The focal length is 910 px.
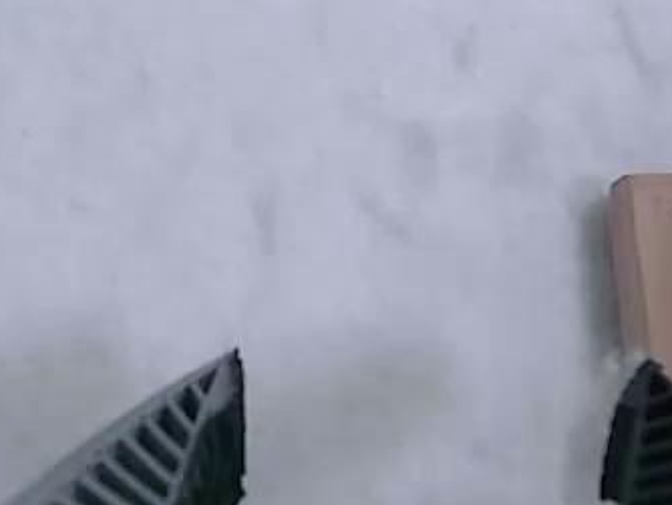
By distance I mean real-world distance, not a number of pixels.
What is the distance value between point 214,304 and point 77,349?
21 mm

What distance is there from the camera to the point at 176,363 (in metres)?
0.14

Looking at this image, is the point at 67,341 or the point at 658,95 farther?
the point at 658,95

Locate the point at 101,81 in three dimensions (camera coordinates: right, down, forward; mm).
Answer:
(-38, -27, 144)

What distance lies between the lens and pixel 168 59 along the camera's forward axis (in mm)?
146

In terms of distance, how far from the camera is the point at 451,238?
0.15m

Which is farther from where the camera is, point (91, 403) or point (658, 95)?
point (658, 95)

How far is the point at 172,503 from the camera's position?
100mm

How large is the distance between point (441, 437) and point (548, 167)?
47 mm

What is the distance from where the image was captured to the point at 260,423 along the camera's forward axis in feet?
0.45

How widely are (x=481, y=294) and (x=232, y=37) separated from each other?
0.190ft

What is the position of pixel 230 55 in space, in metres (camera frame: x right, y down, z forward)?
(-0.017, -0.032, 0.148)

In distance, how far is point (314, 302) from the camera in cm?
14.2

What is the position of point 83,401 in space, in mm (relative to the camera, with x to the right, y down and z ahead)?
(-37, 22, 134)

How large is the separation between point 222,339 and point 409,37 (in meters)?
0.06

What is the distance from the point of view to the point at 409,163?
0.15 m

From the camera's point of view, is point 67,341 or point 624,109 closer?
point 67,341

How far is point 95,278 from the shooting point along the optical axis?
13.8 cm

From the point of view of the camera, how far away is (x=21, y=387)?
13.3 centimetres

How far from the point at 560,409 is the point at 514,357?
0.034 feet

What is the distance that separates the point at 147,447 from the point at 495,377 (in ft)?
0.19
